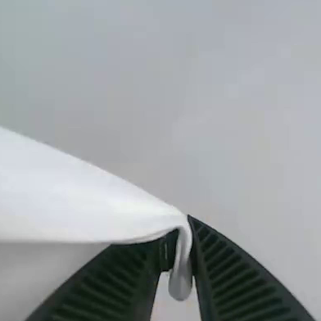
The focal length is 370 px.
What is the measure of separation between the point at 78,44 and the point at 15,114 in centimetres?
15.3

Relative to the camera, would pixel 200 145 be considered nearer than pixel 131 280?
No

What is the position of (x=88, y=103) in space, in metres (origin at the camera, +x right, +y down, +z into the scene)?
(-0.108, -0.087, 0.579)

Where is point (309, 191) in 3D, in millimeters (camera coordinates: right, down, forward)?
(193, 40, 466)

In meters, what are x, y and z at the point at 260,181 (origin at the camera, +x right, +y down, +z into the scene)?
(0.137, 0.029, 0.497)

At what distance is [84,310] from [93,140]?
532mm

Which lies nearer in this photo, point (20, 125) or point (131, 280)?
point (131, 280)

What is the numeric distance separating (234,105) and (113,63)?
0.589 ft

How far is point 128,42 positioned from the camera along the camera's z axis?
50.6 centimetres

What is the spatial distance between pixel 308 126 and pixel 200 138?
149mm

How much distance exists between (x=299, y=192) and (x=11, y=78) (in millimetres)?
421

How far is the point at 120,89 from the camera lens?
554mm

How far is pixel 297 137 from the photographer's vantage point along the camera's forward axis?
1.537 feet

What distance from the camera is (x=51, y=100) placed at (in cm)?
57.4

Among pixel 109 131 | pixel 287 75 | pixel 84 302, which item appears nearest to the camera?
pixel 84 302

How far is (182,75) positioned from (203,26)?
0.070m

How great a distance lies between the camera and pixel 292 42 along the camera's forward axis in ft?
1.502

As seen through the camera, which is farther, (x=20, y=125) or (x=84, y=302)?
(x=20, y=125)

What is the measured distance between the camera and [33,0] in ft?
1.552

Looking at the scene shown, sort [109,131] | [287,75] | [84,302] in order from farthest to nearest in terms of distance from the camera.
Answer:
[109,131] → [287,75] → [84,302]

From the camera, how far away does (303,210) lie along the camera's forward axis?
0.475m

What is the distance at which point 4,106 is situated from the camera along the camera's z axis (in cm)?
56.8

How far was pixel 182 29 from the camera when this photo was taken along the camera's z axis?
487 mm
